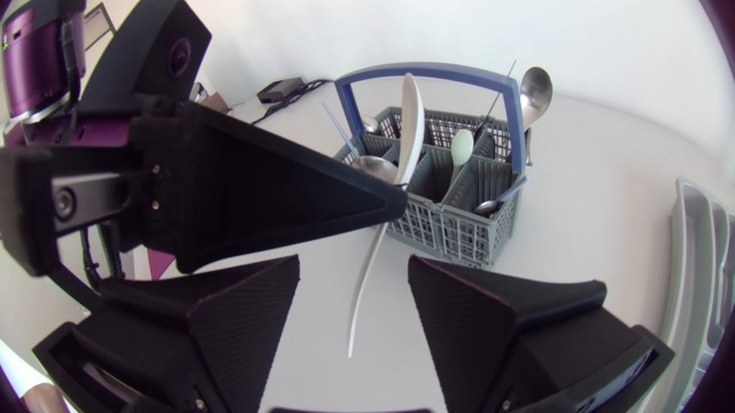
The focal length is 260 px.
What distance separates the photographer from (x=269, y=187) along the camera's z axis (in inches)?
3.31

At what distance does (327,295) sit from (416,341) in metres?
0.137

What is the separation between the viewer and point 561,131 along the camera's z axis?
0.371m

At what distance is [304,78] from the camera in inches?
41.48

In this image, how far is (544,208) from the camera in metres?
0.296

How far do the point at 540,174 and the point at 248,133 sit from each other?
1.352 feet

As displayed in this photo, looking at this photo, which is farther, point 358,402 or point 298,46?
point 298,46

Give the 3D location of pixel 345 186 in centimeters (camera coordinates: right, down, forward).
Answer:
(-0.4, -0.2, 9.1)

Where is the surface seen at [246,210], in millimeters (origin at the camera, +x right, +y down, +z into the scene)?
(-38, 6, 84)

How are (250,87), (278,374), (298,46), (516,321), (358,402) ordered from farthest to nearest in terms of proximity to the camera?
(250,87)
(298,46)
(278,374)
(358,402)
(516,321)

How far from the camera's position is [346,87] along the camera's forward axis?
0.300 meters

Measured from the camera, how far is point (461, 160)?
0.843ft

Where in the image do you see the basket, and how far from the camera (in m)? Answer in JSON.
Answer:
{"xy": [459, 217], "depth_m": 0.215}

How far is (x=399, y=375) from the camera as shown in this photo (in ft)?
0.756

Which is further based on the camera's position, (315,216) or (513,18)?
(513,18)

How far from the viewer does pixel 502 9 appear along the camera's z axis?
402 millimetres

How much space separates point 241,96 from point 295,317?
1.743 m

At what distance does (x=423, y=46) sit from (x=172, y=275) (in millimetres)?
874

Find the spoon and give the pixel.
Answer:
(410, 129)
